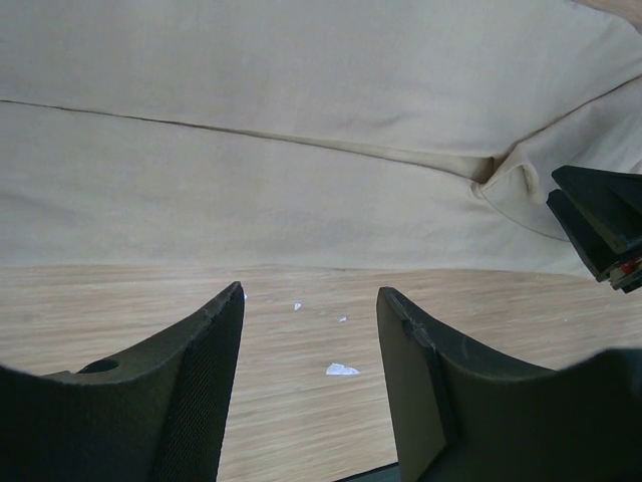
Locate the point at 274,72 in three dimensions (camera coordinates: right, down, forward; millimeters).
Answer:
(-29, -103, 238)

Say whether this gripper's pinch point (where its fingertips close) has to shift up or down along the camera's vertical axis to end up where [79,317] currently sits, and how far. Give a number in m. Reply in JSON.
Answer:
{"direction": "down", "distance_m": 0.028}

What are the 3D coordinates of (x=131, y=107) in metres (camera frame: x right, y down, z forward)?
(-0.105, -0.074, 0.215)

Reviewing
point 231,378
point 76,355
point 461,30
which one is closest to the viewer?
point 231,378

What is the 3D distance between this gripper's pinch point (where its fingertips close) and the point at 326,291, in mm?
166

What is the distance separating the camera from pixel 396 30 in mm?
258

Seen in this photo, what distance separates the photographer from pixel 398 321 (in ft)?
0.360

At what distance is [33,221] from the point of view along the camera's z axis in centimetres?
21.5

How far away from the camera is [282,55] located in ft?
0.774

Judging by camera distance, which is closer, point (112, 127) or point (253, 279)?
point (112, 127)

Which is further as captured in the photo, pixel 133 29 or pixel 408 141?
pixel 408 141

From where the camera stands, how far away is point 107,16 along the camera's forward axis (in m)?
0.196

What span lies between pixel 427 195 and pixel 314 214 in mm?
99

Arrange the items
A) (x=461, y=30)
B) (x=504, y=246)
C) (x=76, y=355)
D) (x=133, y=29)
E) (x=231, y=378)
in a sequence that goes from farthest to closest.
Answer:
(x=504, y=246)
(x=461, y=30)
(x=76, y=355)
(x=133, y=29)
(x=231, y=378)

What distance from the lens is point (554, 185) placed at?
0.348 metres

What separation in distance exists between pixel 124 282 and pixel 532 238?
36.5 cm

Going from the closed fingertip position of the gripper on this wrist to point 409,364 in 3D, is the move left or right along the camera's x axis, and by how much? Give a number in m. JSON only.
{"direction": "right", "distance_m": 0.026}

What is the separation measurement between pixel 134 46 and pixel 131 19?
13mm

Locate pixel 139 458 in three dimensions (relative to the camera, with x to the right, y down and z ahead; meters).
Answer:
(-0.030, 0.036, 0.065)

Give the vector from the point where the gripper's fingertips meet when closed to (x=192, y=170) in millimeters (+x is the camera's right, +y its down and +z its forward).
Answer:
(-76, -63, 90)

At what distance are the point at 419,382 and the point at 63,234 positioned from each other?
0.721 ft

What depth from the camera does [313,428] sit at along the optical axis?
36.4 cm

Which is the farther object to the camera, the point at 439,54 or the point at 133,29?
the point at 439,54

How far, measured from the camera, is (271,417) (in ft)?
1.111

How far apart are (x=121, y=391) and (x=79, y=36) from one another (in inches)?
8.21

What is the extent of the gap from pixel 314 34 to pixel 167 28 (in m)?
0.085

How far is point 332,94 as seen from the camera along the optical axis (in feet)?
0.843
